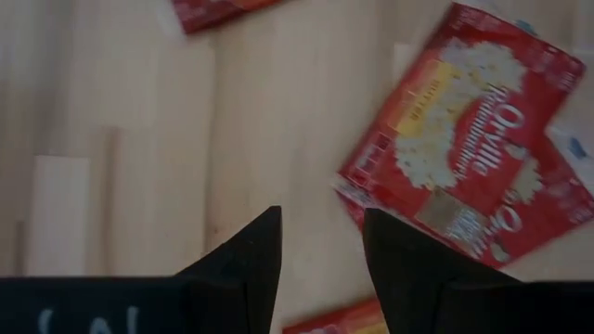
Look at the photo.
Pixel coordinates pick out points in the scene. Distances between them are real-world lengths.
Point [564, 93] lies at a distance from point [355, 56] of about 0.15 metres.
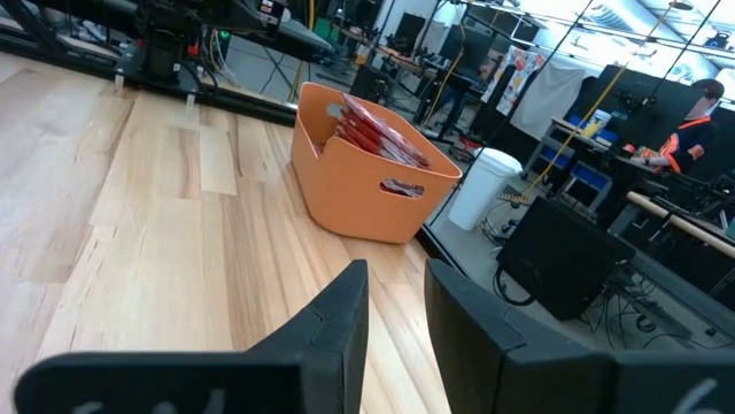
Point [298, 38] lies at a distance from point [538, 227] of about 2.09 metres.
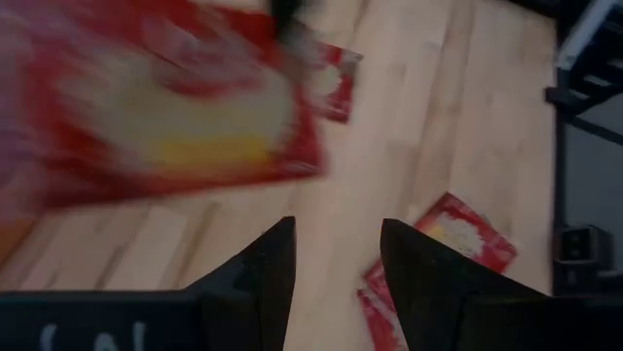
Point [528, 28] lies at a distance from point [186, 233] of about 0.65 metres.
